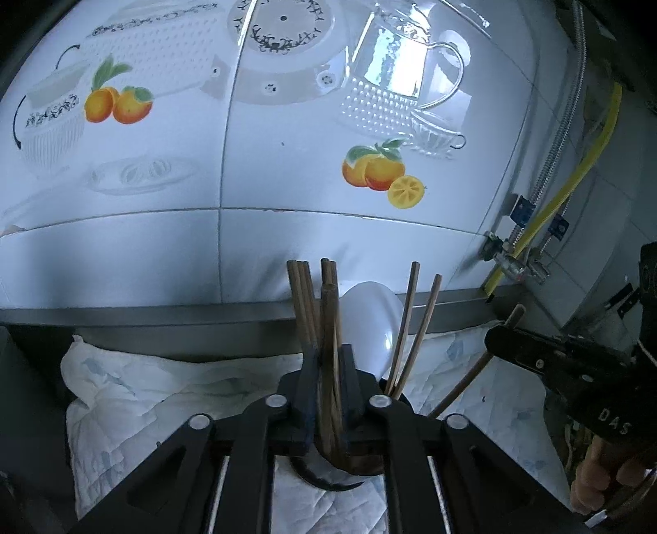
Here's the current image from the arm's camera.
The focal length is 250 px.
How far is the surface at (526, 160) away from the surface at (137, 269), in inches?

~19.8in

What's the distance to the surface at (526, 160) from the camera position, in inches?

~9.9in

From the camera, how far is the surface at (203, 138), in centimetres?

~14.7cm

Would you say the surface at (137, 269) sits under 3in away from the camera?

No

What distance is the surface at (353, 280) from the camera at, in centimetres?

~30.0cm

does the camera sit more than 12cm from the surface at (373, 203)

Yes

